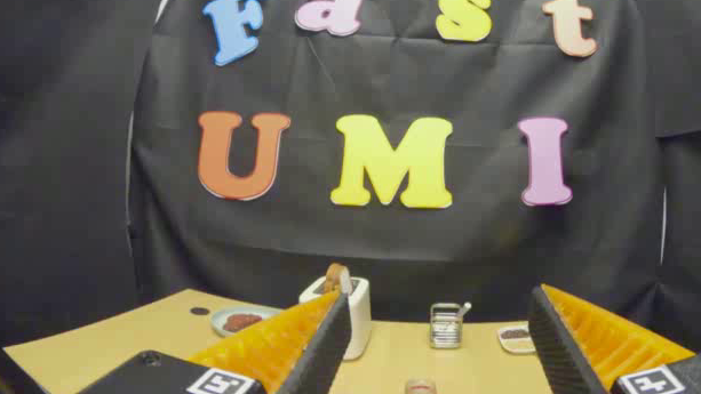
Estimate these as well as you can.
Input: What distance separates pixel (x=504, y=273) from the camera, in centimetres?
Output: About 96.1 centimetres.
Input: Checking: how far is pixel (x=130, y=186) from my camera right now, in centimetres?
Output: Around 121.3 centimetres.
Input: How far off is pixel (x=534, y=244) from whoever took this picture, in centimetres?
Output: Maybe 94.9 centimetres.
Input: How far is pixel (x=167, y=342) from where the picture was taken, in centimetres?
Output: 73.1 centimetres from the camera.
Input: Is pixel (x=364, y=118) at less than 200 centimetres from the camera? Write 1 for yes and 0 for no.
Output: 1
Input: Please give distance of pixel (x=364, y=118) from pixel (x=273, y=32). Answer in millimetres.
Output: That's roughly 522 millimetres.
